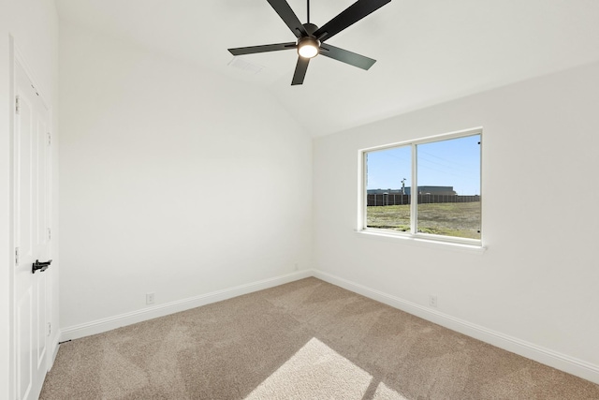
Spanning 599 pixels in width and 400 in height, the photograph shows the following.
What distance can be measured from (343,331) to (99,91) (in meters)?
3.62

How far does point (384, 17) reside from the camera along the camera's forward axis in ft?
7.59

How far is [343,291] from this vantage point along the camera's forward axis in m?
3.92

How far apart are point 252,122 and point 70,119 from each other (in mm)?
2075

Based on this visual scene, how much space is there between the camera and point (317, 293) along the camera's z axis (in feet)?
12.6

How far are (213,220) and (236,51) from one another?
2.17 meters

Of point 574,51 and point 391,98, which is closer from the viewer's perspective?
point 574,51

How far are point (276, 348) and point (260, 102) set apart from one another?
330 cm

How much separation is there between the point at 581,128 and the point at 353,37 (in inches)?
82.1

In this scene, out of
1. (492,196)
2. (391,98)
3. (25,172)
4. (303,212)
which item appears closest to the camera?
(25,172)

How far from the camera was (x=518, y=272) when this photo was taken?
7.88ft

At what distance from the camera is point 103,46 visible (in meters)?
2.75

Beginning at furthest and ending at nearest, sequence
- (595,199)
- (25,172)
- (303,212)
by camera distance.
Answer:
(303,212) → (595,199) → (25,172)

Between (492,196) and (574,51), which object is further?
(492,196)

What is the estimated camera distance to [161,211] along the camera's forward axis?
3117 millimetres

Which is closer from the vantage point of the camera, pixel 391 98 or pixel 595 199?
pixel 595 199

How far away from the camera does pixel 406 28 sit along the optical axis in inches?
93.0

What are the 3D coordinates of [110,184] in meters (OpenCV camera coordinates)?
(-2.03, -0.17, 2.79)

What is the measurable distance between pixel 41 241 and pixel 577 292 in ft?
13.8

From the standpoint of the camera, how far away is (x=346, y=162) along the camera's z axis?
13.4ft

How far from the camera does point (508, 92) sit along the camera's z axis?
8.01 ft

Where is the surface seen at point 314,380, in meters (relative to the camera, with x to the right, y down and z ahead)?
(0.11, 1.43, 2.05)

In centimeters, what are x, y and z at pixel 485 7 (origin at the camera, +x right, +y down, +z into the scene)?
(143, -148, 200)
